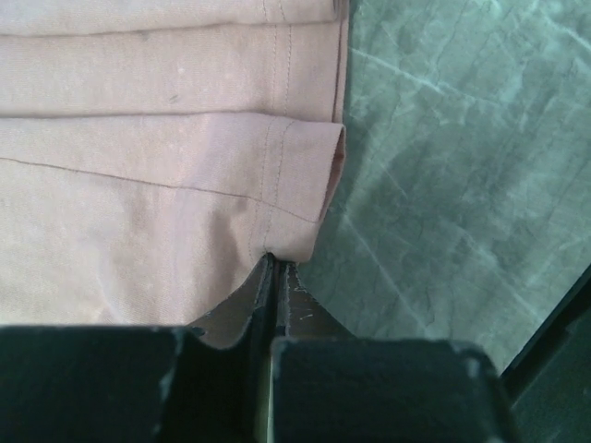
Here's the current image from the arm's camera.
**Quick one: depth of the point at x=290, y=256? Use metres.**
0.145 metres

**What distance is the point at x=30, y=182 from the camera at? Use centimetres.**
17.4 centimetres

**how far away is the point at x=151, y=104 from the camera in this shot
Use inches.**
6.3 inches

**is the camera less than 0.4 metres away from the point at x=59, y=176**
yes

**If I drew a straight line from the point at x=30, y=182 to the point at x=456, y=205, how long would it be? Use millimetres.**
195 millimetres

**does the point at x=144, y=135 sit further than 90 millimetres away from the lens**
yes

